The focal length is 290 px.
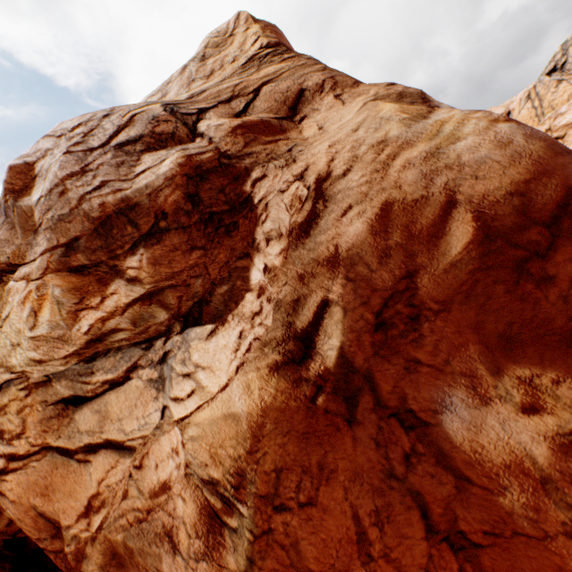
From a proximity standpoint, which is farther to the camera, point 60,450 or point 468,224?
point 60,450

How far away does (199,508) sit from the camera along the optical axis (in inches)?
235

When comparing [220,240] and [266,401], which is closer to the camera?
[266,401]

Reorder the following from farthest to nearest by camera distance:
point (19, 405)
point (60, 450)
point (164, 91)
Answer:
point (164, 91), point (19, 405), point (60, 450)

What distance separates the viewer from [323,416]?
20.2 feet

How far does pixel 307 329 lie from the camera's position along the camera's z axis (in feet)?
23.0

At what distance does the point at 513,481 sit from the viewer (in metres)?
5.58

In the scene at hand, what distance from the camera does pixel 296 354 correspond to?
22.2ft

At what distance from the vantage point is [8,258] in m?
10.8

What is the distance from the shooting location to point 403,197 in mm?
6535

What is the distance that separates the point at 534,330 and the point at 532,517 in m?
3.57

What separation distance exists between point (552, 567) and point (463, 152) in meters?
8.48

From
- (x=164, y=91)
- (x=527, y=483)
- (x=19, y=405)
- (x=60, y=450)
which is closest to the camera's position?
(x=527, y=483)

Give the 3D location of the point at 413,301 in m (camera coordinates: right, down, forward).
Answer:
(2.87, 0.35, 6.45)

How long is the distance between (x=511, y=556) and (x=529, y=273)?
5.65 meters

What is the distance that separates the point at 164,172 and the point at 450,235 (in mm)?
8094

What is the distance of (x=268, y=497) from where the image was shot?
5656mm

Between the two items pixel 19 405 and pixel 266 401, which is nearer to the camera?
pixel 266 401

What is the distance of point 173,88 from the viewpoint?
1542 cm

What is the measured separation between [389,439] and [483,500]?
81.1 inches

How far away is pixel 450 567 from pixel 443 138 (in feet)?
30.4

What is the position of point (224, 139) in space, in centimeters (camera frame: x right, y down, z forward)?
(-207, -494, 966)

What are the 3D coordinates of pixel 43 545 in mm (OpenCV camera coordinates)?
(-6947, 7433, 8188)
